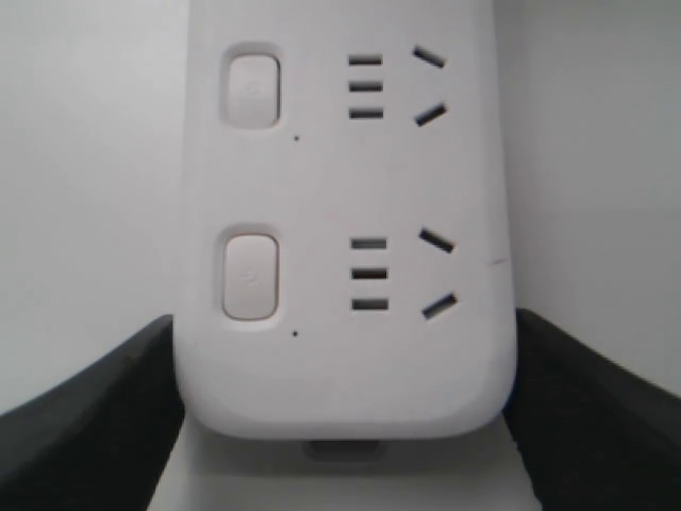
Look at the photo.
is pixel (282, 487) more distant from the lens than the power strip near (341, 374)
yes
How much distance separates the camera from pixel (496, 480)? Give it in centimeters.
12.8 centimeters
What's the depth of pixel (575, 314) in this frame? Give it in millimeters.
137 millimeters
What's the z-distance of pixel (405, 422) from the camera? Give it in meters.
0.102 meters
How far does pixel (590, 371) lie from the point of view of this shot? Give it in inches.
3.5 inches
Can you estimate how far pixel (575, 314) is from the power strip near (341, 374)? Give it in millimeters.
70 millimeters
